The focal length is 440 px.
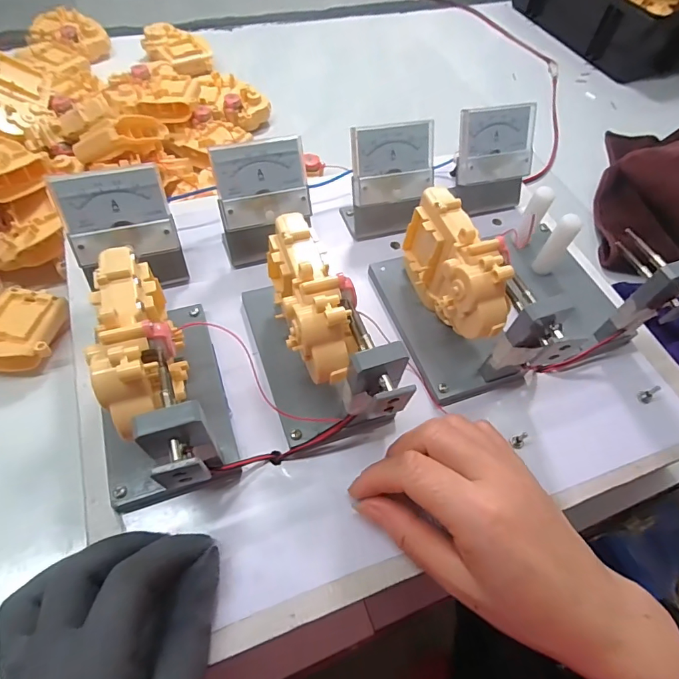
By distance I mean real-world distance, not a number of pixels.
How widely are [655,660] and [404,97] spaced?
641 mm

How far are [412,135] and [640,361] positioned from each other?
23.7 centimetres

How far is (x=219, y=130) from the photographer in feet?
1.599

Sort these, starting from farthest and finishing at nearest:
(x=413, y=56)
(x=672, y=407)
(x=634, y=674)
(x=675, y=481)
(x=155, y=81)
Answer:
(x=413, y=56) > (x=155, y=81) > (x=675, y=481) > (x=672, y=407) > (x=634, y=674)

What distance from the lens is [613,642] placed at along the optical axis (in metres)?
0.194

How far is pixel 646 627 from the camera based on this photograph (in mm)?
204

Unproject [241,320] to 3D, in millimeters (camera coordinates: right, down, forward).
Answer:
(-70, -13, 311)

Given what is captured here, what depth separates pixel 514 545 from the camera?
19.6 cm

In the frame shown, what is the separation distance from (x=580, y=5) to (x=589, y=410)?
70.0cm

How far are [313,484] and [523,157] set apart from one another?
0.311m

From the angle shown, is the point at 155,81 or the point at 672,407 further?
the point at 155,81

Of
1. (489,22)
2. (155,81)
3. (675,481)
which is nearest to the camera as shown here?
(675,481)

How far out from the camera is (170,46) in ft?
1.866

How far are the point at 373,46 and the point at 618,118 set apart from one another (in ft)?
1.210

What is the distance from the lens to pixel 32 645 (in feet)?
0.602

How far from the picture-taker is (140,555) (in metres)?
0.199

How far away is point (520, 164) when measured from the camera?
1.207 feet

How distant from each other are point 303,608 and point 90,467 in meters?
0.139

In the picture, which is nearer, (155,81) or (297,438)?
(297,438)

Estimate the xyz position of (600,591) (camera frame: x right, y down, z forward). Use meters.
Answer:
(0.120, 0.116, 0.202)

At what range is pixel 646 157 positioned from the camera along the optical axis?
49.5 centimetres

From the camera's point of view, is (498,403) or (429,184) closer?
(498,403)

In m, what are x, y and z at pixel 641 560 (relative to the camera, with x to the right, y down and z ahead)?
(0.478, 0.349, 0.696)
